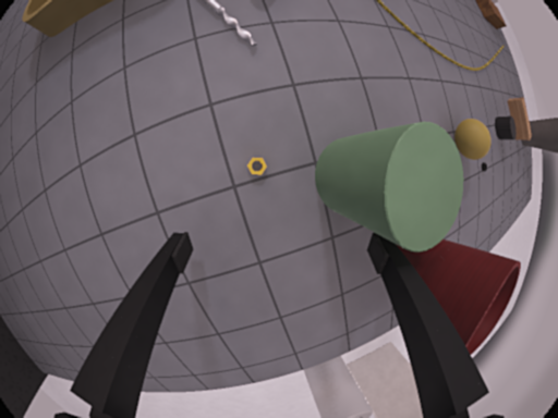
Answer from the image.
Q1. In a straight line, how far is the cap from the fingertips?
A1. roughly 32.9cm

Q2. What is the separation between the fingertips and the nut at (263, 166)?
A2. roughly 4.5cm

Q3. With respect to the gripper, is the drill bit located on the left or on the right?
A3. left

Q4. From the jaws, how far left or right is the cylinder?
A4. 3.9cm to the right

